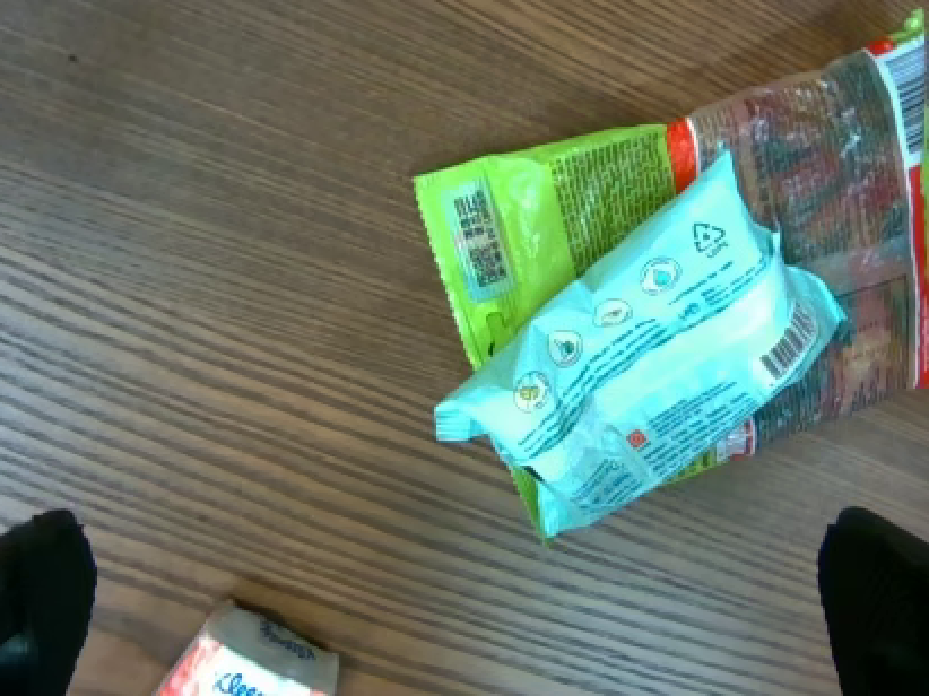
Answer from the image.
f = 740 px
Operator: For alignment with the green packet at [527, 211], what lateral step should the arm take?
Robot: Looks like 21 millimetres to the right.
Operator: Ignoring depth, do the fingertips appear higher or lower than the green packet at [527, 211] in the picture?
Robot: In the picture, the fingertips appear lower than the green packet at [527, 211].
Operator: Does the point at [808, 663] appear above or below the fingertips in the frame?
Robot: The point at [808, 663] appears below the fingertips in the frame.
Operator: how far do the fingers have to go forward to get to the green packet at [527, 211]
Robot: Roughly 151 millimetres ahead of the tips.
